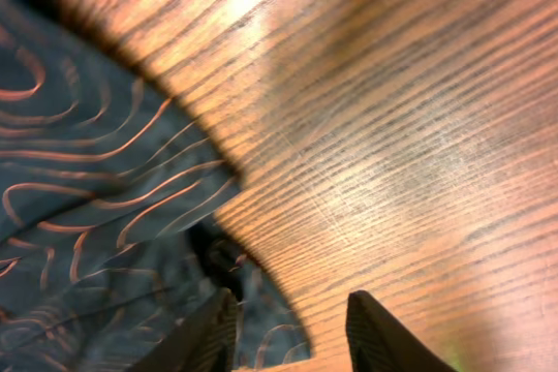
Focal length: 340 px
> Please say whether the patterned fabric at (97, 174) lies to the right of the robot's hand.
nope
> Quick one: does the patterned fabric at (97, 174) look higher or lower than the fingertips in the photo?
higher
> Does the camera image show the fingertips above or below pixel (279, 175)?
below
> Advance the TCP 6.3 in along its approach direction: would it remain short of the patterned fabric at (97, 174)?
nope
